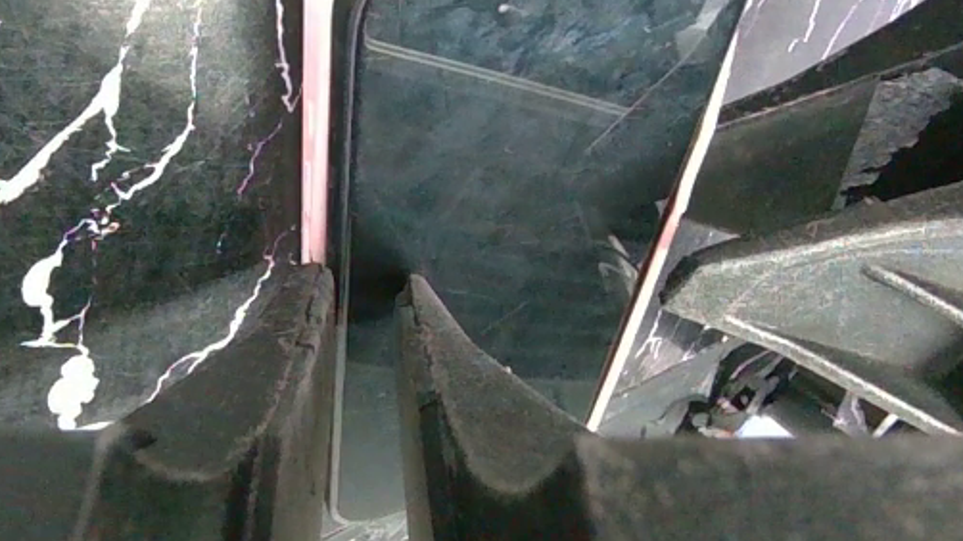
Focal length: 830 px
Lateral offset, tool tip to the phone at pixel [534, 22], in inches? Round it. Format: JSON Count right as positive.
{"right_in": 1}

